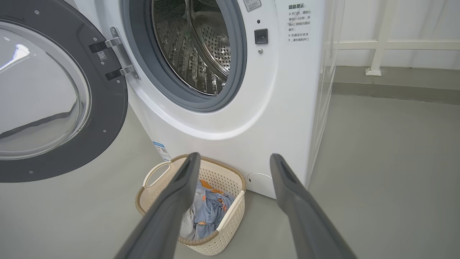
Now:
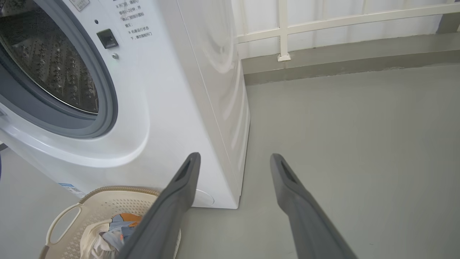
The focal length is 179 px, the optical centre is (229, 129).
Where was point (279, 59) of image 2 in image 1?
[367, 72]
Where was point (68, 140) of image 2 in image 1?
[179, 110]
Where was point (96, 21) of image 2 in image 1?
[258, 21]
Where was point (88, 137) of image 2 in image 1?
[198, 111]
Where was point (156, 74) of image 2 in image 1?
[294, 72]
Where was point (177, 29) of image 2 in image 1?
[326, 38]
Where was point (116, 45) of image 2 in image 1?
[266, 43]
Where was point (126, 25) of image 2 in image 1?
[289, 29]
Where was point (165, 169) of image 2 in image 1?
[253, 153]
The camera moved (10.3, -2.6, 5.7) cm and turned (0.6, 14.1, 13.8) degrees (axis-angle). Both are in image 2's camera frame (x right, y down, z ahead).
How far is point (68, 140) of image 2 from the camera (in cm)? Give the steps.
In image 1: (179, 110)
Lens distortion: too large to triangulate
Depth by eye ≈ 40.3 cm
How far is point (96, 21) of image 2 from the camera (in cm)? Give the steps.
In image 1: (258, 21)
Lens distortion: too large to triangulate
Depth by eye ≈ 21.5 cm
